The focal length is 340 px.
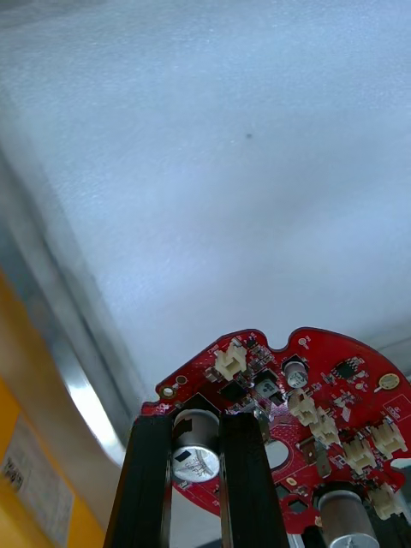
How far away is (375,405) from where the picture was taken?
0.368 feet

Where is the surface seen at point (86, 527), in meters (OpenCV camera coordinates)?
(-0.073, 0.171, 0.217)

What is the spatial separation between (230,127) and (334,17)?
0.216 feet

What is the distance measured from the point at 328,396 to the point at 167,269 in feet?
0.32

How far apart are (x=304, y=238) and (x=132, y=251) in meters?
0.09

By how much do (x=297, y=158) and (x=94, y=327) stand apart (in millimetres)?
138

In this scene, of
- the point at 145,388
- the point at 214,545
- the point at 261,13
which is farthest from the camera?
the point at 214,545

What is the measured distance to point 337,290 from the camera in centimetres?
20.1

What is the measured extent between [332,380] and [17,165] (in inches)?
6.12

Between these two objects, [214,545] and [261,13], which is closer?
[261,13]

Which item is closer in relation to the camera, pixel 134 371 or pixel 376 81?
pixel 376 81

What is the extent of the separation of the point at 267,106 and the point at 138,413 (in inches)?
7.34

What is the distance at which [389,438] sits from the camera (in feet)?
0.36

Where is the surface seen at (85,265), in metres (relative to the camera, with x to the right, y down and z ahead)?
(-0.057, 0.000, 0.170)

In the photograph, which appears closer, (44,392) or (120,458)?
(44,392)

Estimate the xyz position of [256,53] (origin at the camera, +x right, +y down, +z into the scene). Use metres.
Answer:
(0.027, -0.096, 0.150)

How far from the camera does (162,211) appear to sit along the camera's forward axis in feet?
0.55

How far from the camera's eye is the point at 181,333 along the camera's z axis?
0.19 m

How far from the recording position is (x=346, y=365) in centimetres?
10.9

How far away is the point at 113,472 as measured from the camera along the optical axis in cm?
22.3

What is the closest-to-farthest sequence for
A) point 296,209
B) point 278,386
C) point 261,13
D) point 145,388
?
point 278,386 → point 261,13 → point 296,209 → point 145,388

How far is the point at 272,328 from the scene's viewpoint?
20.2 cm

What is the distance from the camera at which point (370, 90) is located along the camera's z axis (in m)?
0.16
